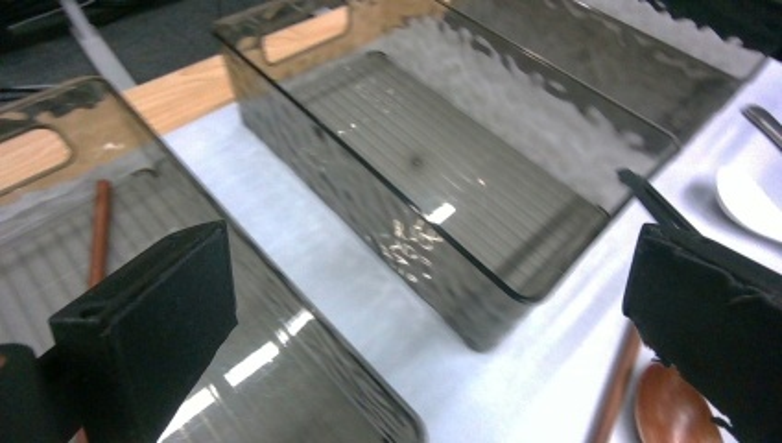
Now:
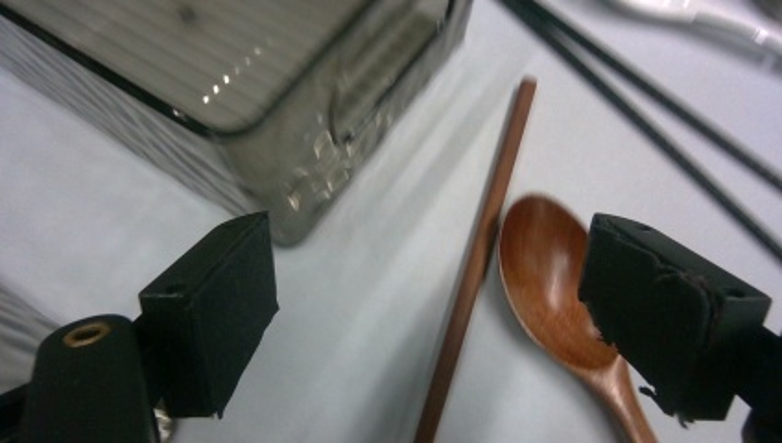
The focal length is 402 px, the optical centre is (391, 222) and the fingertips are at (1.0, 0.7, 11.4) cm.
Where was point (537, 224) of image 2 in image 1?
[667, 385]
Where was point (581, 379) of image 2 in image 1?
out of view
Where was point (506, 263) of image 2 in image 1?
[640, 408]
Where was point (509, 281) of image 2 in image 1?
[642, 421]
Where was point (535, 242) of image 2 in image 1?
[664, 399]
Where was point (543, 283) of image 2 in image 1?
[669, 431]
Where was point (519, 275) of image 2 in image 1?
[650, 419]
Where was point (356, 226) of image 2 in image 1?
[527, 346]
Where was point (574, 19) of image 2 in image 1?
[690, 221]
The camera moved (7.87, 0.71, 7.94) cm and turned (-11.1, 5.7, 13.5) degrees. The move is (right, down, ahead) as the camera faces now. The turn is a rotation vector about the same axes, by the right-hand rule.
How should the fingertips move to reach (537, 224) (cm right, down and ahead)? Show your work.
In image 1: (667, 385)
Lens distortion: small
Corrected for the turn = (667, 385) rotated by (11.1, -5.7, -13.5) degrees = (621, 237)
Parallax in x = 621 - 537 = 84 px
Pixels from centre = 621 - 391 = 230 px
Depth = (focal length * move right - pixels from centre * move ahead) / parallax = (402 * 7.87 - 230 * 7.94) / 84 = (3163.74 - 1826.2) / 84 = 1337.54 / 84 = 15.9 cm
Right of the camera = (x - centre x) * depth / focal length = (537 - 391) * 15.9 / 402 = 5.8 cm
Down from the camera = (y - centre y) * depth / focal length = (224 - 222) * 15.9 / 402 = 0.1 cm
From the fingertips = (right, down, depth) - fingertips = (5.8, 0.1, 15.9) - (1.0, 0.7, 11.4) = (4.8, -0.6, 4.5) cm
Would the fingertips close on that exact spot? no
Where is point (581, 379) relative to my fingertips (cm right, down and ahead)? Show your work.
In image 1: out of view, so can't triangulate
Depth: about 13.9 cm
Right of the camera = (x - centre x) * depth / focal length = (581 - 391) * 13.9 / 402 = 6.6 cm
Down from the camera = (y - centre y) * depth / focal length = (379 - 222) * 13.9 / 402 = 5.4 cm
From the fingertips = (right, down, depth) - fingertips = (6.6, 5.4, 13.9) - (1.0, 0.7, 11.4) = (5.6, 4.7, 2.5) cm
Would the fingertips close on that exact spot? no
